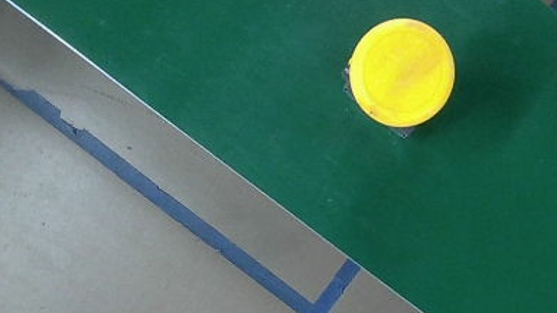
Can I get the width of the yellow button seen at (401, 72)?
4.4 centimetres
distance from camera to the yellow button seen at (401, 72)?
27.8 centimetres
